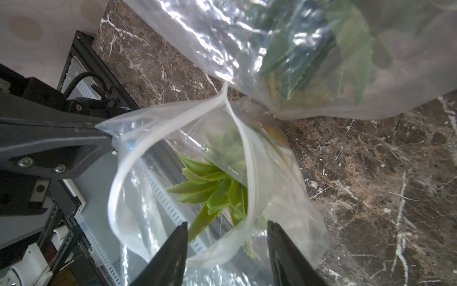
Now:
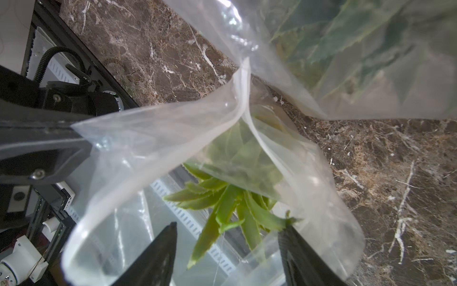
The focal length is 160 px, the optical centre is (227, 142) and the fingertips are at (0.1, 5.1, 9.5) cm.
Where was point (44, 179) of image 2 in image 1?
[64, 173]
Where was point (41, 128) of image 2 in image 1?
[73, 127]
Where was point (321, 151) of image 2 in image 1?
[313, 162]
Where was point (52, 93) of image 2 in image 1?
[75, 103]
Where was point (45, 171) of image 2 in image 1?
[66, 166]
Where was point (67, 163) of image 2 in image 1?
[85, 159]
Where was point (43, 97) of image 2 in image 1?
[69, 106]
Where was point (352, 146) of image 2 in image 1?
[343, 157]
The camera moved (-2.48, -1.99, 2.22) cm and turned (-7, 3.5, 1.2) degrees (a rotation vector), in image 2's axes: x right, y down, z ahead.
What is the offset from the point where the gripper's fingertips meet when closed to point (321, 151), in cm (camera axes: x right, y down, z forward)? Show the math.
Match in image 1: (313, 162)
Lens distortion: small
With the camera's turn undone = (313, 162) rotated by (7, -3.5, -1.2) degrees = (300, 140)
Disparity in x = 300 - 321 = -21 px
Pixels from centre = 300 - 227 = 73 px
Depth = (focal length · move right - pixels from centre · move ahead) / disparity = (160 · (-2.48) - 73 · 2.22) / (-21) = (-396.8 - 162.06) / (-21) = -558.86 / (-21) = 26.6 cm
Right of the camera = (x - centre x) · depth / focal length = (321 - 227) · 26.6 / 160 = 15.6 cm
Down from the camera = (y - centre y) · depth / focal length = (151 - 142) · 26.6 / 160 = 1.5 cm
From the fingertips = (right, down, depth) - fingertips = (15.6, 1.5, 26.6) - (0.1, 5.1, 9.5) = (15.5, -3.6, 17.1) cm
Between the fingers? no
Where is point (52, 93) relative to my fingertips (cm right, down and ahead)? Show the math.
Match in image 1: (75, 103)
Lens distortion: small, but non-square pixels can throw off triangulation
Estimated depth ≈ 13.3 cm
Right of the camera ≈ -14.6 cm
Down from the camera ≈ -3.8 cm
From the fingertips = (right, down, depth) - fingertips = (-14.6, -3.8, 13.3) - (0.1, 5.1, 9.5) = (-14.7, -8.9, 3.8) cm
Between the fingers? no
